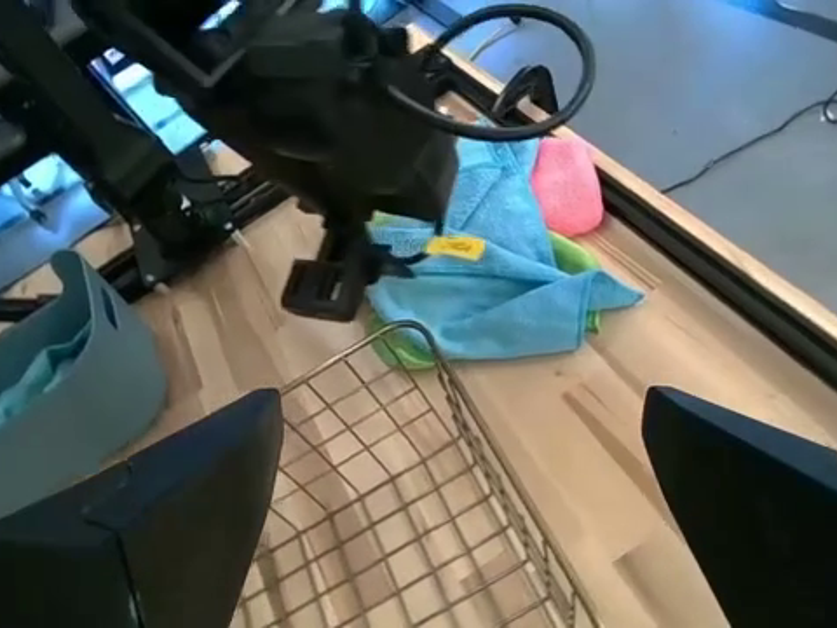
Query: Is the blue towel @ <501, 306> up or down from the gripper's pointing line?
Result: down
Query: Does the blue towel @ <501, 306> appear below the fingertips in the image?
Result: no
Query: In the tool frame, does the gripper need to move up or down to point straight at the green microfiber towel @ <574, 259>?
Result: down
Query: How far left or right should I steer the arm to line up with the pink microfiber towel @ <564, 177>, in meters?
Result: 0.118 to the right
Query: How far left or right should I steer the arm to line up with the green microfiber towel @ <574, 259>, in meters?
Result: 0.120 to the right
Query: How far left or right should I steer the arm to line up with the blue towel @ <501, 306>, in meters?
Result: 0.056 to the right
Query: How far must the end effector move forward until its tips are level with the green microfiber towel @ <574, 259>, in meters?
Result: 0.362
